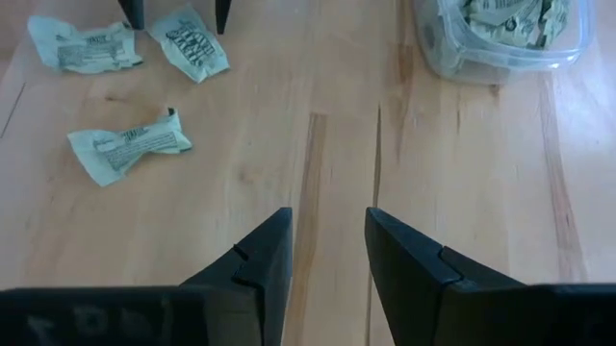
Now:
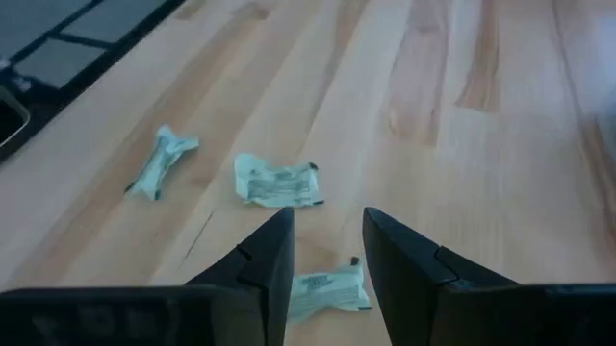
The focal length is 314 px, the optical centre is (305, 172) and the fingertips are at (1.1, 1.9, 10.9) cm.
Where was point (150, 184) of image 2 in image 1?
out of view
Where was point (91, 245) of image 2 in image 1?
out of view
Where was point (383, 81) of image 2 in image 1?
out of view
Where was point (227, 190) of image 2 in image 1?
[31, 59]
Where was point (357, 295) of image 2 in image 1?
[175, 139]
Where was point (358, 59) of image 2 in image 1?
out of view
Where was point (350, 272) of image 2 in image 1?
[165, 121]
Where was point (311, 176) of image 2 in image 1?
[125, 37]
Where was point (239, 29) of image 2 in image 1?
out of view
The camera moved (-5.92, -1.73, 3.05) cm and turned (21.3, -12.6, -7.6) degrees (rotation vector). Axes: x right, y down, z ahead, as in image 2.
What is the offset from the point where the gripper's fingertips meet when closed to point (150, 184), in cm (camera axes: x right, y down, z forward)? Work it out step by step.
Same point in image 1: out of view, so can't triangulate
Depth: about 18.1 cm
Right of the camera = (x - centre x) * depth / focal length = (150 - 305) * 18.1 / 314 = -8.9 cm
Down from the camera = (y - centre y) * depth / focal length = (184 - 172) * 18.1 / 314 = 0.7 cm
Offset = (right, down, depth) - fingertips = (-8.9, 0.7, 18.1) - (1.1, 1.9, 10.9) = (-10.0, -1.2, 7.2) cm
Would closing now pinch that exact spot? no
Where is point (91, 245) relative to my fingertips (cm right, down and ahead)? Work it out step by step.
Same point in image 1: out of view, so can't triangulate
Depth: about 17.2 cm
Right of the camera: about -11.9 cm
Down from the camera: about 4.1 cm
Offset = (right, down, depth) - fingertips = (-11.9, 4.1, 17.2) - (1.1, 1.9, 10.9) = (-13.0, 2.2, 6.3) cm
Would closing now pinch that exact spot? no
